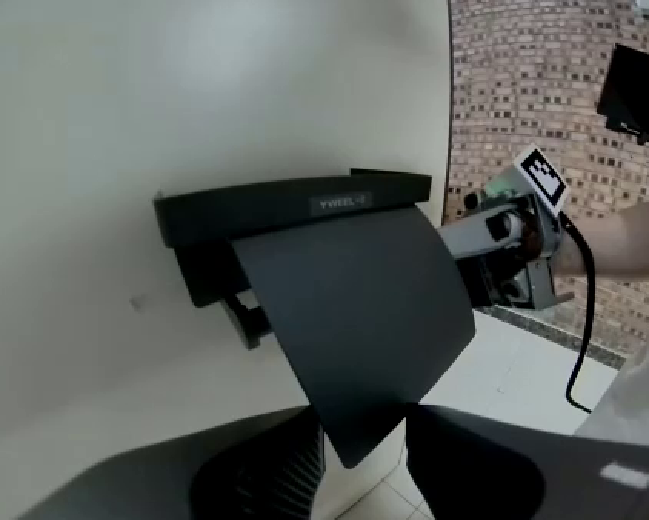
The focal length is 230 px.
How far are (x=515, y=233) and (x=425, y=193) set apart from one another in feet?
0.311

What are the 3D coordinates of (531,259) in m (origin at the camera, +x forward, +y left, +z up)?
(0.161, -0.185, 0.006)

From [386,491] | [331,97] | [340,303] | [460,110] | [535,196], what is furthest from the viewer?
[460,110]

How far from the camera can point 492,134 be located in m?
1.467

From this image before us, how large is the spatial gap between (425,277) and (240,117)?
0.189 metres

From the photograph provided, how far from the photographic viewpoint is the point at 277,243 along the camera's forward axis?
115 millimetres

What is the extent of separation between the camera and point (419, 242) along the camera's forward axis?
0.141 meters

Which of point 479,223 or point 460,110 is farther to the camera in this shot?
point 460,110

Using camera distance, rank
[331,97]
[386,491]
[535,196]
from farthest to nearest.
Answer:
[386,491] → [331,97] → [535,196]

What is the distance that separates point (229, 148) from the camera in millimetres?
181

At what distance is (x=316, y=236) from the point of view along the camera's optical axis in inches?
4.65

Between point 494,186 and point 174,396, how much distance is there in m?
0.385

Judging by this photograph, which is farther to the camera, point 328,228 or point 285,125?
point 285,125

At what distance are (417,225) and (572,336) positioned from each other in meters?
2.316

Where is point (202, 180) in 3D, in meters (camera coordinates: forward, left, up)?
(0.176, 0.097, 0.064)

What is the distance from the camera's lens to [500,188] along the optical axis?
0.189 m

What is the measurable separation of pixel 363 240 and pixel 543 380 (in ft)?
6.099

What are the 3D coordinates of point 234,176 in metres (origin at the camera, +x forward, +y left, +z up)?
(0.189, 0.075, 0.070)

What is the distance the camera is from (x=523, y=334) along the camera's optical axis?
1.420 m

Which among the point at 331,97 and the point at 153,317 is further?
the point at 331,97

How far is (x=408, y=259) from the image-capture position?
0.129 metres

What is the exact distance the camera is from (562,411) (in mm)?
761

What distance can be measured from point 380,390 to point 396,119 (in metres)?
0.301
